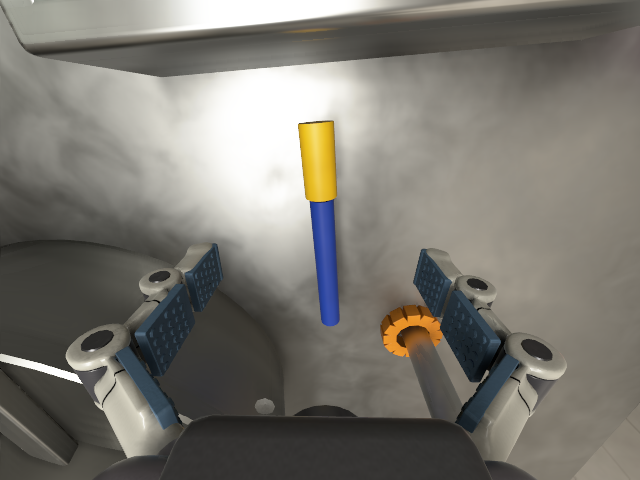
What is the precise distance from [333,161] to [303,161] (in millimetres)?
22

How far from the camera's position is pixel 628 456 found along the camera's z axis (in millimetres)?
1562

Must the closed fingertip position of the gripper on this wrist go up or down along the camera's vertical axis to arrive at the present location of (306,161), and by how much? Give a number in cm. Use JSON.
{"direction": "up", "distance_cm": 6.9}

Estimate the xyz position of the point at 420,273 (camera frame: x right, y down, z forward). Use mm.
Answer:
(53, 18, 133)

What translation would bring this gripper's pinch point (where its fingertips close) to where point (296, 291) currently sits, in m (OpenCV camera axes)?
(-0.027, 0.047, 0.153)

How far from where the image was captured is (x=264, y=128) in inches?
8.31

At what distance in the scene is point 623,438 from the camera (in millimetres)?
1642

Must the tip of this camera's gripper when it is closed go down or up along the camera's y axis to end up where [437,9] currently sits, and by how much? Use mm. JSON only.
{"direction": "up", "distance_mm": 103}

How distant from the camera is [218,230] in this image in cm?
25.5

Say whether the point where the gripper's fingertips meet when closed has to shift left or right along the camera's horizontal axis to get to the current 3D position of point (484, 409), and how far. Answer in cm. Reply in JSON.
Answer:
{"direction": "right", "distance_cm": 4.1}

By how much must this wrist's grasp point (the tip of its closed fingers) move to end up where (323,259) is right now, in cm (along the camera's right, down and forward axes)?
(0.4, 0.5, 8.5)

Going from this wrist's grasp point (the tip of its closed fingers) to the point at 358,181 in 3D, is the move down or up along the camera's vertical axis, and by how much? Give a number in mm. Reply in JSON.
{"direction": "up", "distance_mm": 66}

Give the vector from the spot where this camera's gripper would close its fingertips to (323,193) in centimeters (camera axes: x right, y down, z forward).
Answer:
(0.3, -4.8, 5.4)

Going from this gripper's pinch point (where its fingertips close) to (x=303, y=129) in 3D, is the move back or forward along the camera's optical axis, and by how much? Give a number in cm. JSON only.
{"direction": "forward", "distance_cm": 3.6}

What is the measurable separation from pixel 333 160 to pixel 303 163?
2.2 cm

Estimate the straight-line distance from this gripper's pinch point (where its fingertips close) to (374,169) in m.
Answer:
0.126

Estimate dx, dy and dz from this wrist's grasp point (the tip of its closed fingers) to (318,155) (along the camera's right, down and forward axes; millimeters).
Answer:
(-1, -72, 41)

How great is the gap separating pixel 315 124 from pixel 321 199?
5.3 centimetres

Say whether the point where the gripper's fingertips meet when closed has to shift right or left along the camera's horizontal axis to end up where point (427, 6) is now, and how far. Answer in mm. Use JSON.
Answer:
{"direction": "right", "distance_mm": 42}

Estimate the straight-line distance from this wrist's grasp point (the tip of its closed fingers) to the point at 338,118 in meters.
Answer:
0.132
